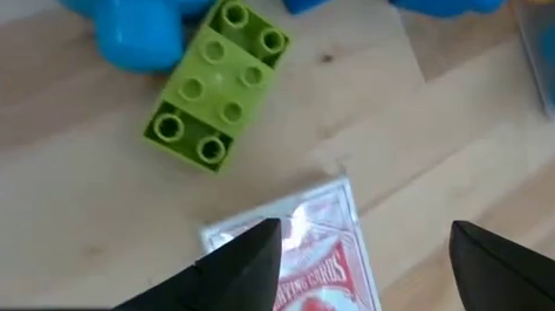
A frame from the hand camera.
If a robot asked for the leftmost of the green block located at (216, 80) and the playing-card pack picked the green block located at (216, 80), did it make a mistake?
no
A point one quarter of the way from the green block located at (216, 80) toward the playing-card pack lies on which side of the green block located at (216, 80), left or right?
right
